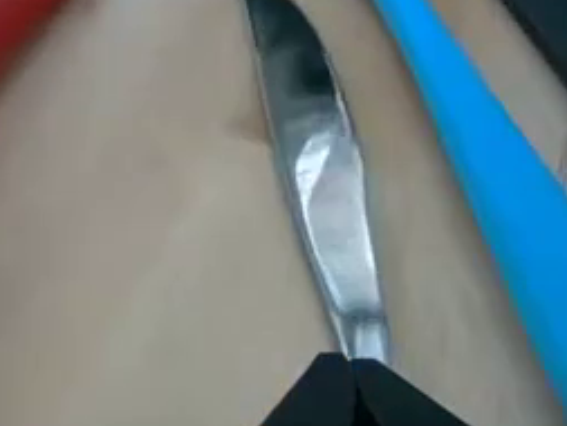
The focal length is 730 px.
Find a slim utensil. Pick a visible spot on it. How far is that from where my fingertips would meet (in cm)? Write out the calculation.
Where the fingertips would meet: at (349, 387), depth ≈ 11.0 cm
Slim utensil: at (308, 117), depth ≈ 16.8 cm
Ahead = object depth - fingertip depth = 16.8 - 11.0 = 5.8 cm
Right of the fingertips ≈ -0.4 cm
Down from the fingertips ≈ -5.2 cm
Total distance = √(ahead² + right² + down²) = √(5.8² + (-0.4)² + (-5.2)²) = 7.8 cm
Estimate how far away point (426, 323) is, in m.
0.148
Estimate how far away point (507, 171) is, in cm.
14.9
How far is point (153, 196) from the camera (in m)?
0.165
